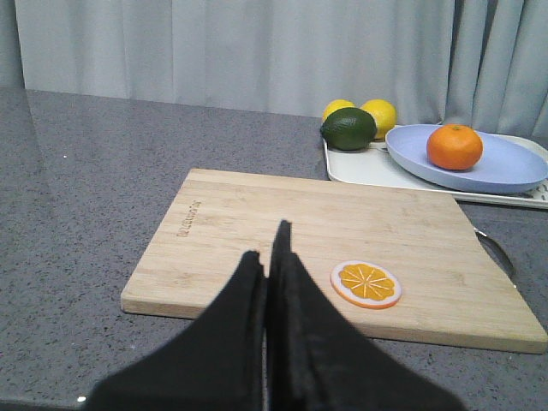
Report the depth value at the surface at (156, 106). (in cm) 81.6
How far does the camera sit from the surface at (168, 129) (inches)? 28.0
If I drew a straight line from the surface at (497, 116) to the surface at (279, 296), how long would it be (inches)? 33.4
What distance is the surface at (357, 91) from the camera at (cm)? 82.4
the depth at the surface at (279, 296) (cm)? 10.5
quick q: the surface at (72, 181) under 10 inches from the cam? No.
